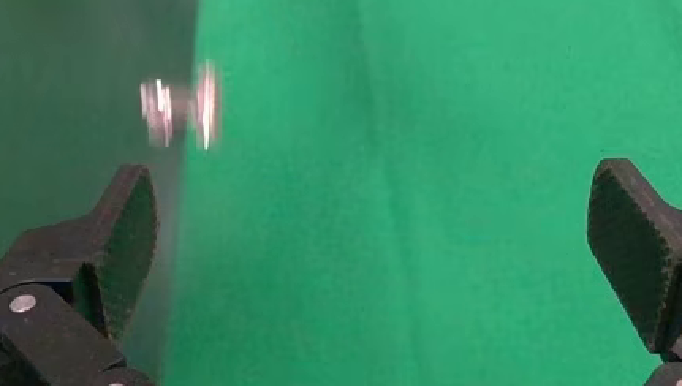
What distance separates the surface at x=443, y=16 from the camera, in meters? about 0.650 m
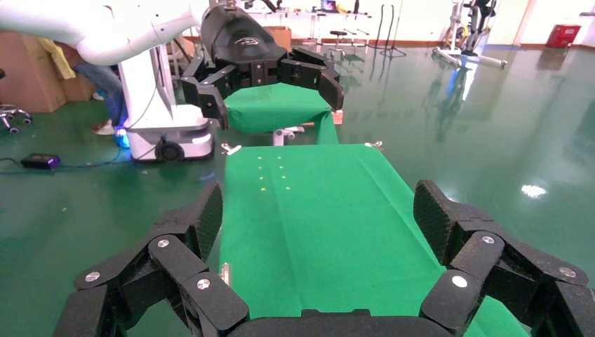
What distance separates the surface at x=49, y=86 from the camera, in meters? about 2.527 m
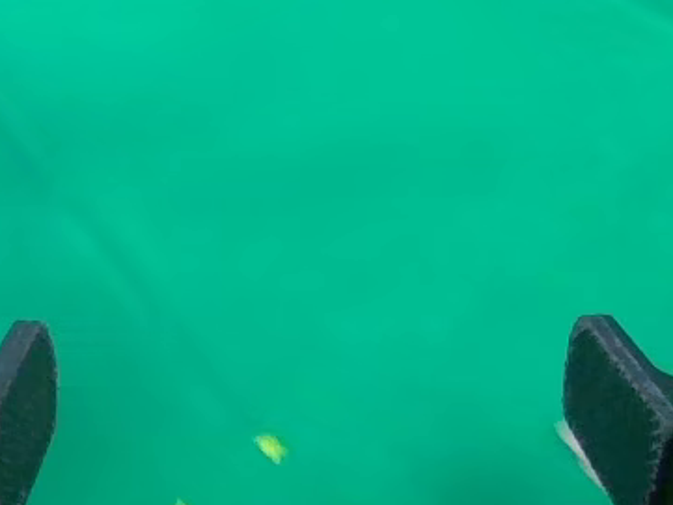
What distance separates the surface at x=56, y=127 from the camera, in meters? about 0.580 m
